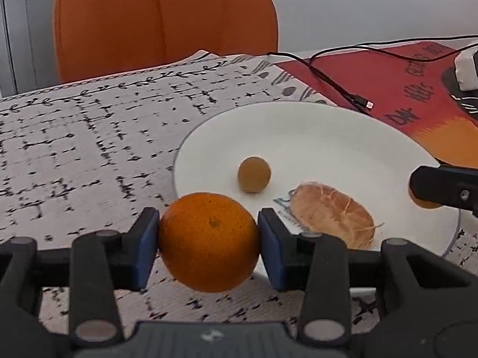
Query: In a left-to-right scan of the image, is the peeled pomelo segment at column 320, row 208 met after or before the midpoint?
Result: after
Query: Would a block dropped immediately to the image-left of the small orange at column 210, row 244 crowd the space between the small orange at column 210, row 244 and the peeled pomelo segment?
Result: no
